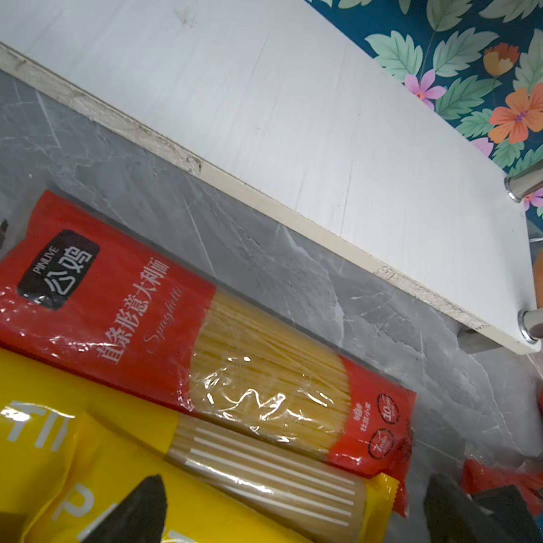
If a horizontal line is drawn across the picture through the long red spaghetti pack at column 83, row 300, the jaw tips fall below it.
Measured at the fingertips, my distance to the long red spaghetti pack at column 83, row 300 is 5.6 inches.
